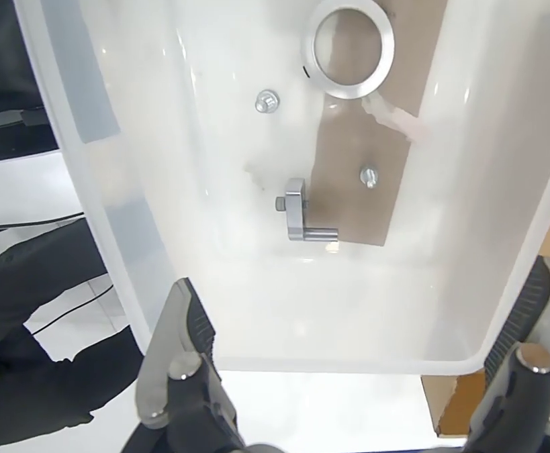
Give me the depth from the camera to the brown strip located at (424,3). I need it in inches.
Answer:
6.6 in
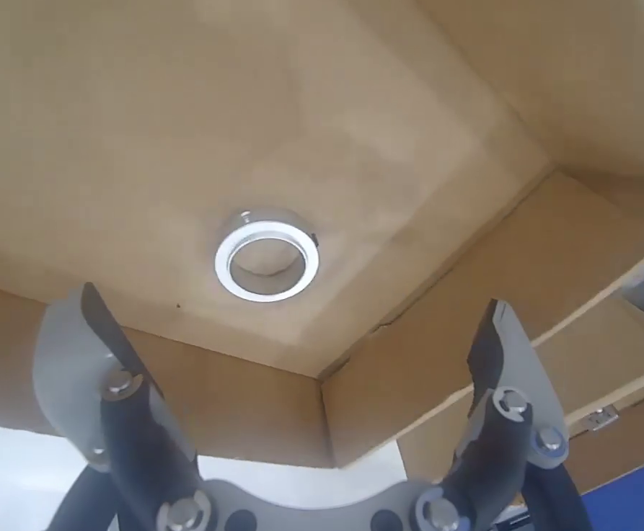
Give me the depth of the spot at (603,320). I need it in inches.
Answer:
9.1 in
